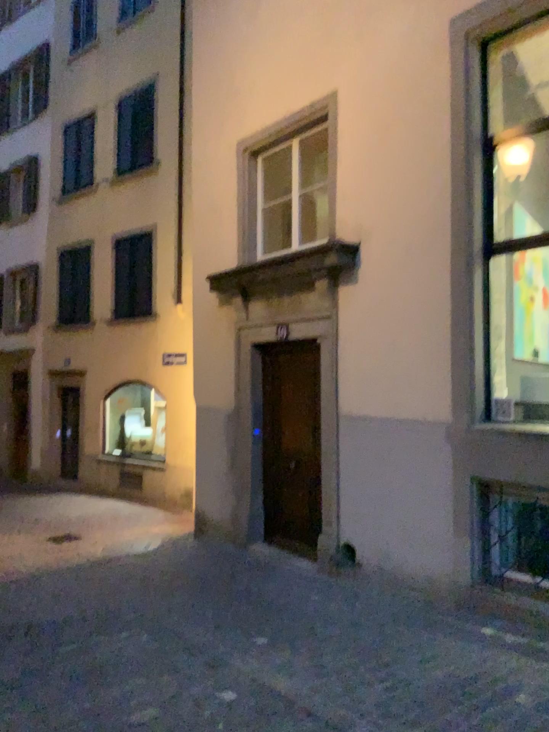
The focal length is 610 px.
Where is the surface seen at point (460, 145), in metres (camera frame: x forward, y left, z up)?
(4.67, -1.44, 1.63)

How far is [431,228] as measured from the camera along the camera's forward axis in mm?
4891

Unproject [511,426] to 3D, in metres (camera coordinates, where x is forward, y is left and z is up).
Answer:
(4.48, -1.76, -0.50)

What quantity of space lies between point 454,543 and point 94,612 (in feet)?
9.14

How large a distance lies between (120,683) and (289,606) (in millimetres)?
1508

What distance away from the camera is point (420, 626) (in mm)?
4043

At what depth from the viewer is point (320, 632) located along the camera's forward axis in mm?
4000

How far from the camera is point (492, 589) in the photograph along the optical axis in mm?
4492

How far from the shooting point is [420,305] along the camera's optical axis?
492 centimetres

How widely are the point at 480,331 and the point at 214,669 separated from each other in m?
3.01

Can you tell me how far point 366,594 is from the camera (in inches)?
185

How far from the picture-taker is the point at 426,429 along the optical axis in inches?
191

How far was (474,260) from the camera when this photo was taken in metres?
4.63

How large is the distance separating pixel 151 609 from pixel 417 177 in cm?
397

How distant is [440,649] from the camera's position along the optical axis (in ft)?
12.0

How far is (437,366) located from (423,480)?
0.93 metres

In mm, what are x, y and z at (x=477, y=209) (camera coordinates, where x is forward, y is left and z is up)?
(4641, -1561, 1141)
